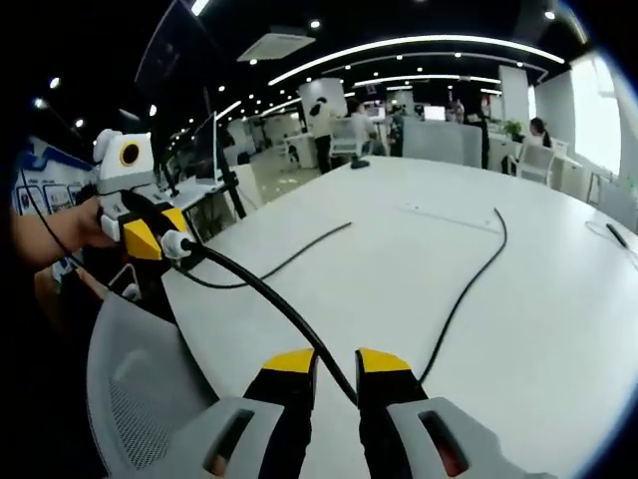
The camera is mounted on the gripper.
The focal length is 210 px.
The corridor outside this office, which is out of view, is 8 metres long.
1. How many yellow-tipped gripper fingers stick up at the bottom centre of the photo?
Two
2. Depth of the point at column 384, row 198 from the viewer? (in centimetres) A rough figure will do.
About 63 centimeters.
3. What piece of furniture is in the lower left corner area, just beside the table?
A grey mesh-backed chair
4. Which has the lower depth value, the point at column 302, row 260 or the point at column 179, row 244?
The point at column 179, row 244.
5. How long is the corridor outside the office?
The corridor outside the office is 8 metres long.
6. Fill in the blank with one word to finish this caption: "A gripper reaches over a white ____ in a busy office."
Table
